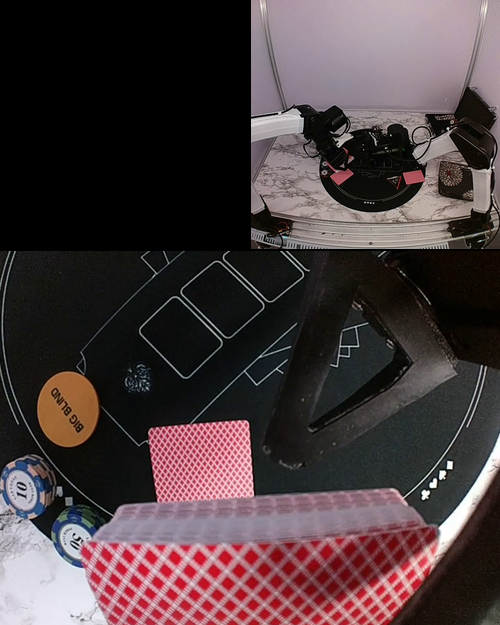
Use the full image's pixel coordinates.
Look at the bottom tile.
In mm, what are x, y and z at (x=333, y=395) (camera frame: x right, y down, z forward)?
(54, -28, 186)

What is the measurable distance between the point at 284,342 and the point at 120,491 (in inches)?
5.63

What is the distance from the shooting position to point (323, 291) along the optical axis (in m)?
0.077

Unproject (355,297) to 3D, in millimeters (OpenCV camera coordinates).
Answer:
(32, -43, 80)

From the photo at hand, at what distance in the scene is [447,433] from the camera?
197 mm

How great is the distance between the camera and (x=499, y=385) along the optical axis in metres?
0.197

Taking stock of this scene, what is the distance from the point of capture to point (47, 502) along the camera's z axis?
16.3 cm

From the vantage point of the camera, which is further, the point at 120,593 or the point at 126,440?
the point at 126,440

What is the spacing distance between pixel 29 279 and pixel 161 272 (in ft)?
0.344

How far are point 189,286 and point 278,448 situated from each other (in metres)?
0.134

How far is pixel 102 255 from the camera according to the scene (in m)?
0.159

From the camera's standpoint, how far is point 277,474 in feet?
0.621

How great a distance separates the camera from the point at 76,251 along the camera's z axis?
0.512ft

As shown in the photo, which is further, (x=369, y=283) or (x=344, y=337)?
(x=344, y=337)

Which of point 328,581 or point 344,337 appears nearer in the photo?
point 328,581

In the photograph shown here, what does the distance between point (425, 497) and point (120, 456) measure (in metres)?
0.225

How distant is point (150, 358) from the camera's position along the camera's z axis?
17.3cm

